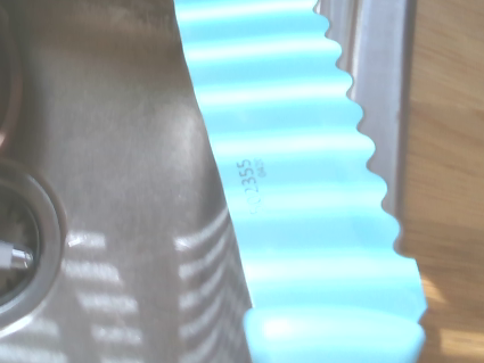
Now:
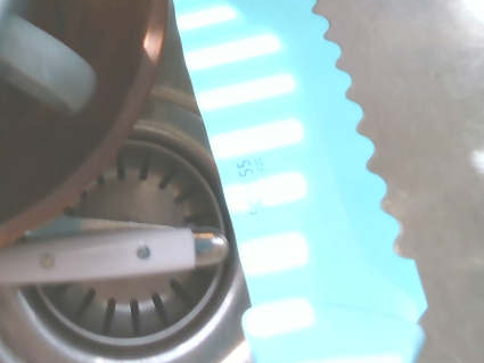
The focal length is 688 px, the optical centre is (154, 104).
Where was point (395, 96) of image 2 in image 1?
[153, 196]
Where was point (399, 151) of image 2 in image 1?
[147, 228]
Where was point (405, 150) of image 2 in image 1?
[151, 229]
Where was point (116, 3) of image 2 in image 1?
[0, 114]
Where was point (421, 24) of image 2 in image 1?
[179, 159]
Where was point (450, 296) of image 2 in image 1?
[152, 317]
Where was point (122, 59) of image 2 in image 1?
out of view
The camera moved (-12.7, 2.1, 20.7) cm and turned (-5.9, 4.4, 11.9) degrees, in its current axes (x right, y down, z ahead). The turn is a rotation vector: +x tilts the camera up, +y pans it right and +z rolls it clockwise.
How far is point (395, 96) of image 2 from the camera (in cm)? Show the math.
Match in image 1: (153, 196)
Lens distortion: small
With the camera's turn undone = (153, 196) rotated by (5.9, -4.4, -11.9) degrees = (112, 129)
Disparity in x = 112 - 395 = -283 px
Pixels from centre = 112 - 154 = -42 px
Depth = (focal length * move right - pixels from centre * move ahead) / disparity = (688 * (-12.7) - (-42) * 20.7) / (-283) = (-8737.6 - (-869.4)) / (-283) = -7868.2 / (-283) = 27.8 cm
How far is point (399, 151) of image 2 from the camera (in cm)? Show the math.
Match in image 1: (147, 228)
Lens distortion: small
With the camera's turn undone = (147, 228) rotated by (5.9, -4.4, -11.9) degrees = (113, 161)
Disparity in x = 113 - 399 = -286 px
Pixels from centre = 113 - 154 = -41 px
Depth = (focal length * move right - pixels from centre * move ahead) / disparity = (688 * (-12.7) - (-41) * 20.7) / (-286) = (-8737.6 - (-848.7)) / (-286) = -7888.9 / (-286) = 27.6 cm
